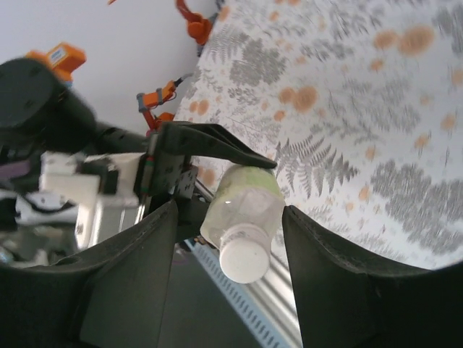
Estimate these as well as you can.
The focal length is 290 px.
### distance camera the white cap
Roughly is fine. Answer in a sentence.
From where the picture was taken, the white cap is about 0.16 m away.

